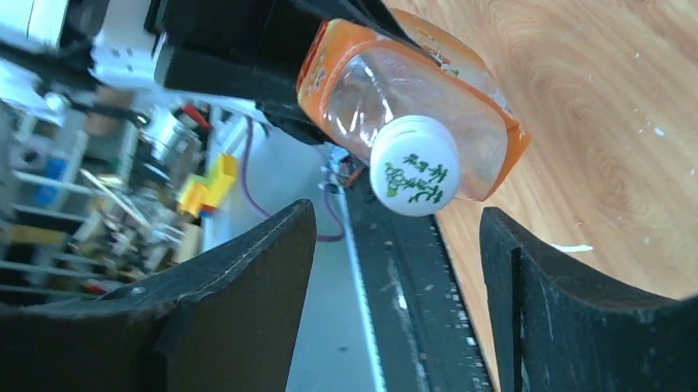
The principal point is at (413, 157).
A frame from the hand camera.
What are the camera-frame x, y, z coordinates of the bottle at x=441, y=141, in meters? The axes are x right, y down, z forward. (0.009, -0.005, 0.140)
